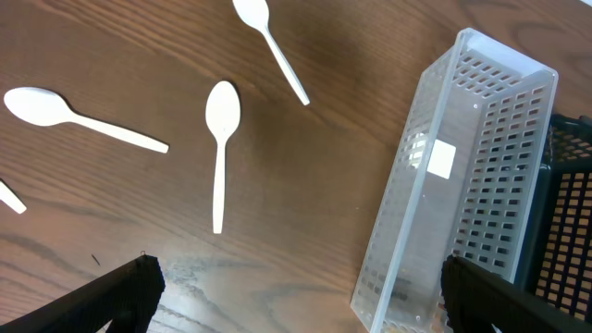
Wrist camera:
Would the horizontal pixel coordinate of the centre be larger than that of the white plastic spoon near [9, 197]?
[A] no
[B] yes
[B]
Which side of the image, right or left, is nearer to the black basket near [553, 276]?
[A] left
[B] right
[B]
Which way should the gripper drift, right or left, to steer clear of the white plastic spoon near [9, 197]?
[A] right
[B] left
[A]
